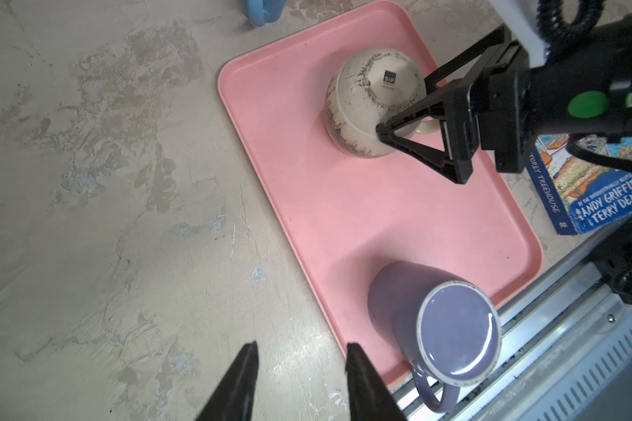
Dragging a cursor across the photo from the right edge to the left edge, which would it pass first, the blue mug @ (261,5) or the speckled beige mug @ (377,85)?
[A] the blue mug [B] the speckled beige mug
[B]
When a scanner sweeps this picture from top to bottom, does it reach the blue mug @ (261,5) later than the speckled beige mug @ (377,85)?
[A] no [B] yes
[A]
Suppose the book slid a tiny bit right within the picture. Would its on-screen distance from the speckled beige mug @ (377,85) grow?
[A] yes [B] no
[A]
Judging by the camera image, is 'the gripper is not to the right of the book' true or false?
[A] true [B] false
[A]
